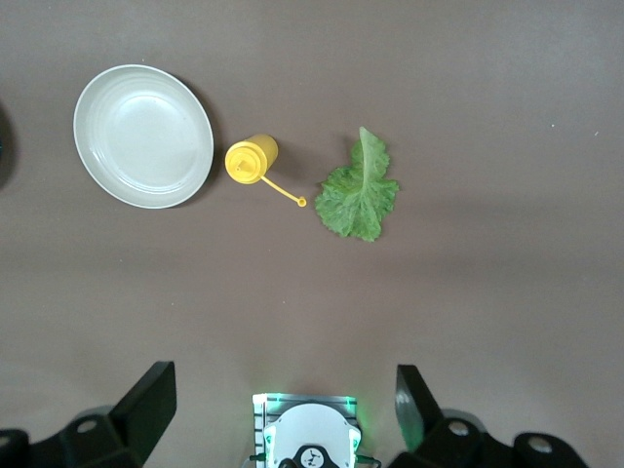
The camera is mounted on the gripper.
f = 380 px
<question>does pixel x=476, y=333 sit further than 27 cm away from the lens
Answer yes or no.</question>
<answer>yes</answer>
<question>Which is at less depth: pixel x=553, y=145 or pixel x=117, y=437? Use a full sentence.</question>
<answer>Out of pixel x=553, y=145 and pixel x=117, y=437, closest to the camera is pixel x=117, y=437.</answer>
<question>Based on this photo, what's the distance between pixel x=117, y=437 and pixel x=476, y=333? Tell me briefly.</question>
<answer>Going straight from pixel x=117, y=437 to pixel x=476, y=333 covers 65 cm.</answer>
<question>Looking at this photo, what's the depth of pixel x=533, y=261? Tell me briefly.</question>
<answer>The photo places pixel x=533, y=261 at a depth of 61 cm.</answer>
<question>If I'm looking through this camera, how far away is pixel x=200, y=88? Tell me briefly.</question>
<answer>Pixel x=200, y=88 is at a depth of 53 cm.</answer>
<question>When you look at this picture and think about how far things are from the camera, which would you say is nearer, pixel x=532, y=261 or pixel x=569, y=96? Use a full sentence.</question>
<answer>Between pixel x=532, y=261 and pixel x=569, y=96, the one that comes first in depth is pixel x=569, y=96.</answer>
